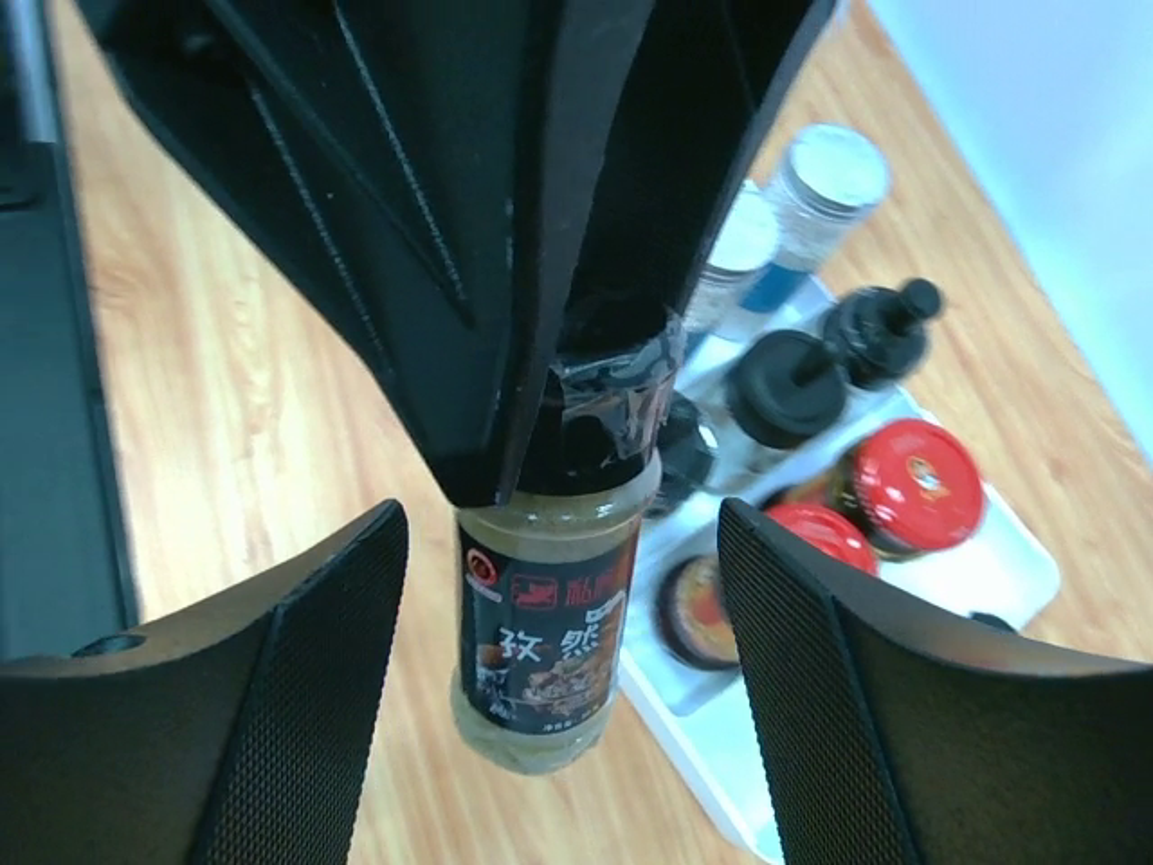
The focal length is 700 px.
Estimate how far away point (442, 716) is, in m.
0.38
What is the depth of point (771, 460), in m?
0.39
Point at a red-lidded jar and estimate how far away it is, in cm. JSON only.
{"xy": [907, 485], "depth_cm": 32.4}
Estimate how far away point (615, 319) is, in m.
0.11
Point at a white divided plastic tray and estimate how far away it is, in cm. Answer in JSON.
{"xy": [1002, 575], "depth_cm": 47.1}
